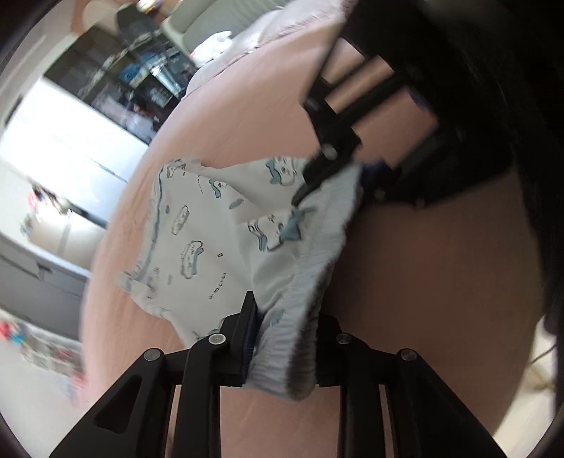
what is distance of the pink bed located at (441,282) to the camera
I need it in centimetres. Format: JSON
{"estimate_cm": 8.5}
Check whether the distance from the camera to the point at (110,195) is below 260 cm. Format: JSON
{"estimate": true}
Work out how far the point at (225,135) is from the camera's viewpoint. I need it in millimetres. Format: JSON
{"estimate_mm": 294}
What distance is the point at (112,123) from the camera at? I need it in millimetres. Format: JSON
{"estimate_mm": 1159}
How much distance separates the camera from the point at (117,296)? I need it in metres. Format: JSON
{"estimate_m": 0.406}
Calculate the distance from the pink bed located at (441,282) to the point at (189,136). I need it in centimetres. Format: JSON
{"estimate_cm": 51.9}
